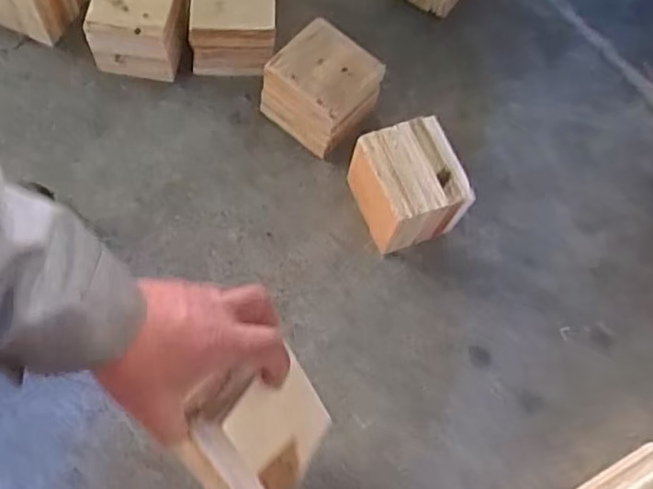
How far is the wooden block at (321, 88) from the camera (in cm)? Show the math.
Opposite edges: (354, 41), (282, 130)
Physical size ≈ 12.4 cm
Size in the image = √((354 - 282)² + (130 - 41)²) = 114 px
Focal length ≈ 650 px
Depth = focal length · physical size / size in the image = 650 · 12.4 / 114 = 70.7 cm
